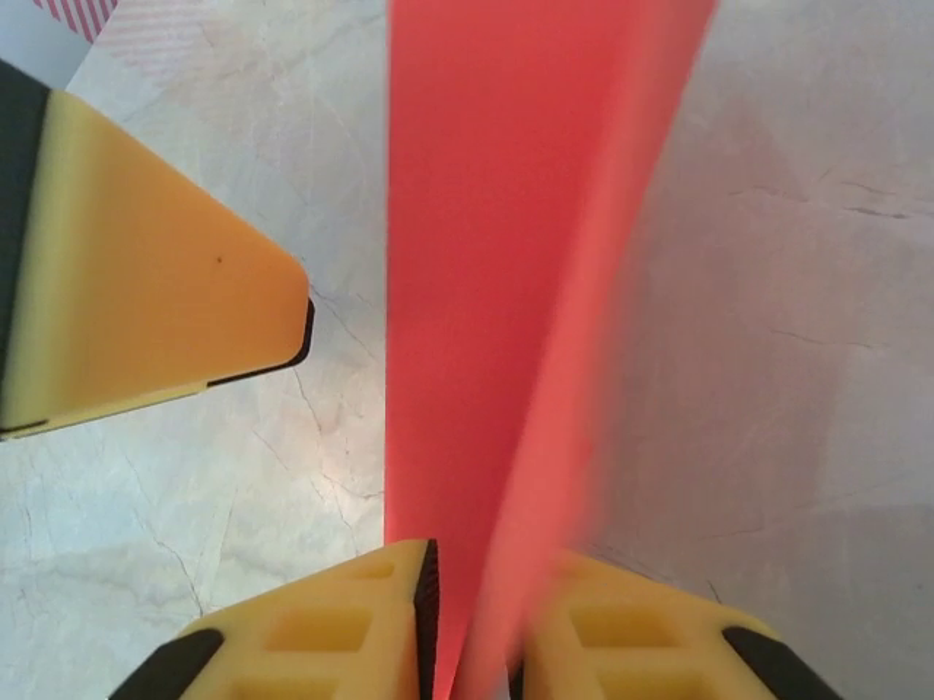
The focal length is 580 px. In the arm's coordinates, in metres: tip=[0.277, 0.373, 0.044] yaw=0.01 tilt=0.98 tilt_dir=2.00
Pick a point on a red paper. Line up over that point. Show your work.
Red paper: pixel (530, 108)
Spot straight below the gripper: (550, 573)
Error right in the image ≈ 0.004 m
Error up in the image ≈ 0.121 m
Image right, in the arm's axes = (cos(yaw), sin(yaw)) = (cos(0.01), sin(0.01)) = (1.000, 0.010)
Image up, in the arm's axes = (-sin(yaw), cos(yaw)) = (-0.010, 1.000)
Move = error right × image right + error up × image up = 0.004 × (1.000, 0.010) + 0.121 × (-0.010, 1.000) = (0.003, 0.121) m
Target = tip + move = (0.277, 0.373) + (0.003, 0.121) = (0.280, 0.494) m
Length of the move = √(0.003² + 0.121²) = 0.121 m
Lined up to begin with (within 0.02 m)? 0.121 ≥ 0.02, so no
